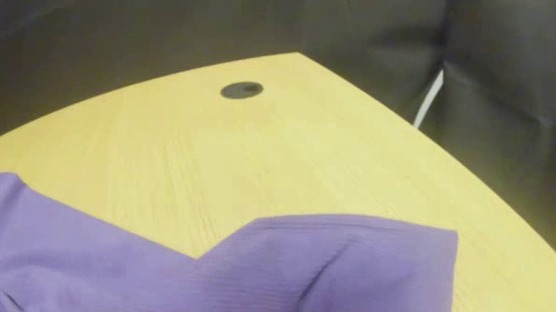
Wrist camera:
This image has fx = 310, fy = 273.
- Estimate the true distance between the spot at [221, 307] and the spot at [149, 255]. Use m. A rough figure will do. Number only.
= 0.07
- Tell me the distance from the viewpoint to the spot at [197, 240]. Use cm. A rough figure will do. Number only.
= 21
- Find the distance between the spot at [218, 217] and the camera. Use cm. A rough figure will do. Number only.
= 23
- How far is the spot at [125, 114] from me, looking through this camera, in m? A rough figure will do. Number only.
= 0.39
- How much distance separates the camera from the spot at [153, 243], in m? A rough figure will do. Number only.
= 0.20
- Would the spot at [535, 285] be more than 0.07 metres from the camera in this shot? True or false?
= True.
